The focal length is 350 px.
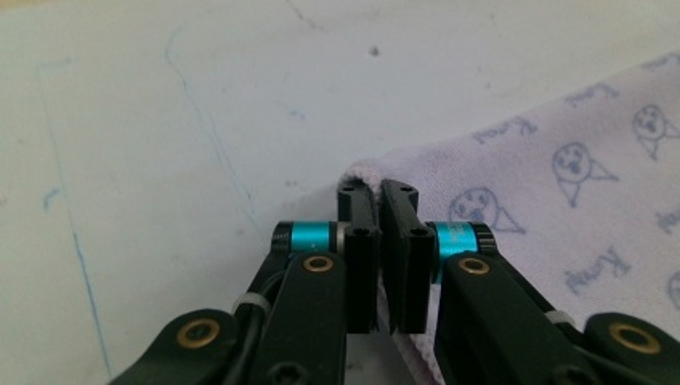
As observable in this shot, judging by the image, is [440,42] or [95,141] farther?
[440,42]

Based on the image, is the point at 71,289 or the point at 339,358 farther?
the point at 71,289

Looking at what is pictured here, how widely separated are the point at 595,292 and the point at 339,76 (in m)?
0.131

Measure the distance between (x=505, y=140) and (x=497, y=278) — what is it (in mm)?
102

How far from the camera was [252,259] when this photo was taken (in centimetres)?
11.6

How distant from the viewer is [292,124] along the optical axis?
147mm

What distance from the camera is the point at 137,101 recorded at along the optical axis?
144 mm

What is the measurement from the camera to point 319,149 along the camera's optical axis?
142mm

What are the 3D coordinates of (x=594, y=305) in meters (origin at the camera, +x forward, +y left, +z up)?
(0.101, -0.075, -0.033)

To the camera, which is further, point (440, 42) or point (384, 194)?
point (440, 42)

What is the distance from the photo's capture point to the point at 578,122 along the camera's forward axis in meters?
0.165

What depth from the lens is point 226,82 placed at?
0.155m

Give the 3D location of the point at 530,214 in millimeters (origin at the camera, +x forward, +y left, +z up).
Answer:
(127, -69, -8)

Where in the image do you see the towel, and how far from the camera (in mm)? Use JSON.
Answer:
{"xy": [562, 175], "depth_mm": 145}

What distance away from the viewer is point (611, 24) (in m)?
0.217

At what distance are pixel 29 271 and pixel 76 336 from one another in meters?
0.027

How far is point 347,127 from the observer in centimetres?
15.0

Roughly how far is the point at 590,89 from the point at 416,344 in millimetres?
171
